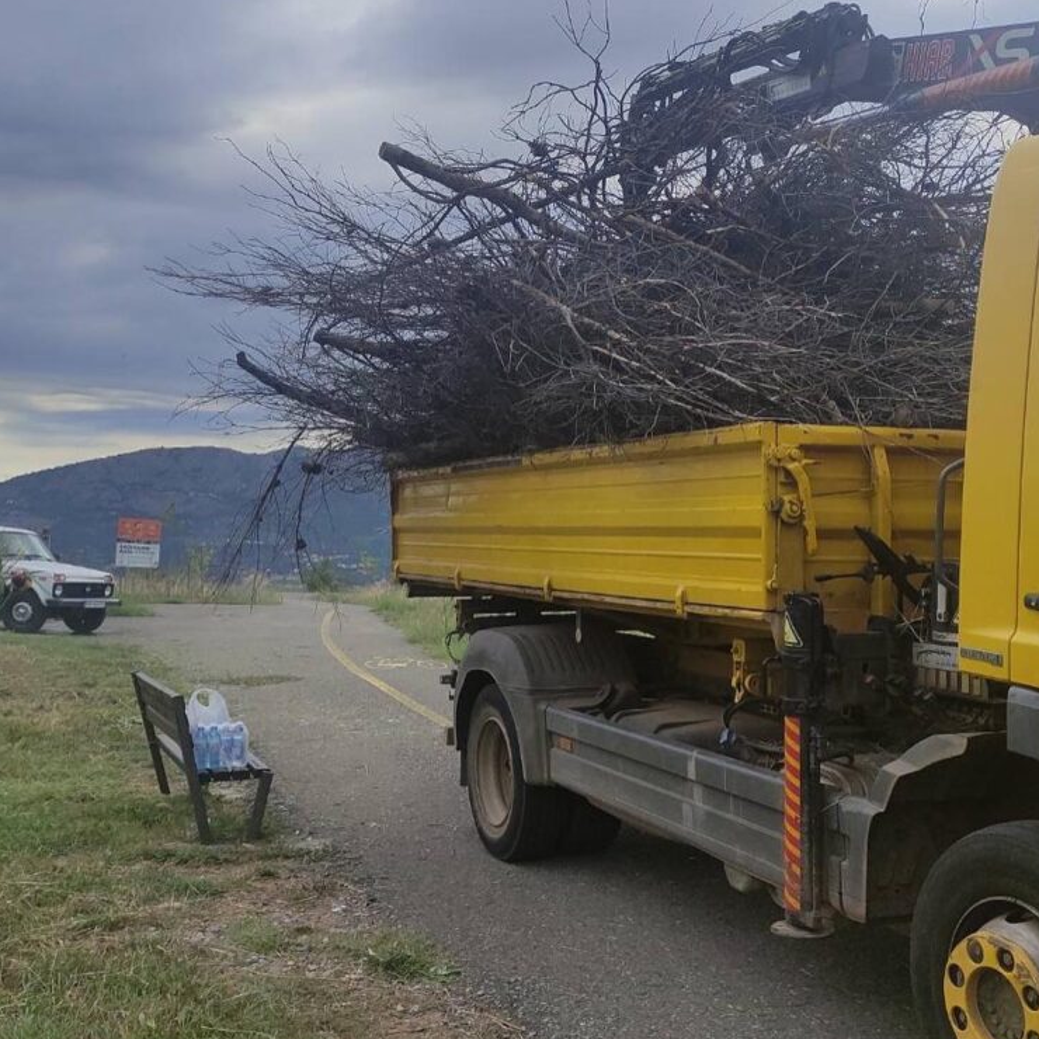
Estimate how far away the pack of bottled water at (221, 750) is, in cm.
745.7
